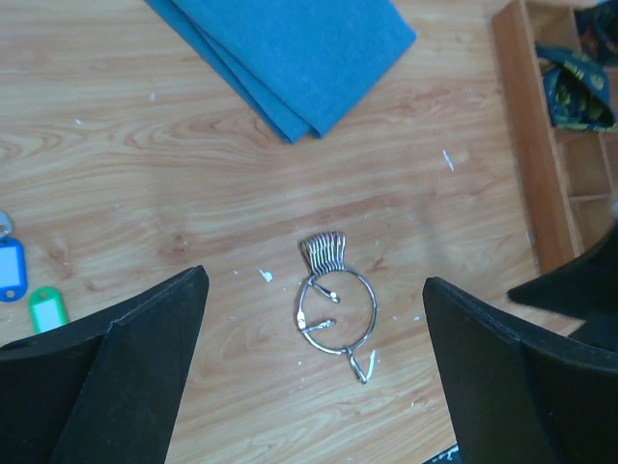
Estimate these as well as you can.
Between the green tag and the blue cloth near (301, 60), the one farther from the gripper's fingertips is the blue cloth.
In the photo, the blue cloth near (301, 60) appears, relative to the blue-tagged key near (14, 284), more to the right.
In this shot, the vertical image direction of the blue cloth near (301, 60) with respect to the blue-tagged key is up.
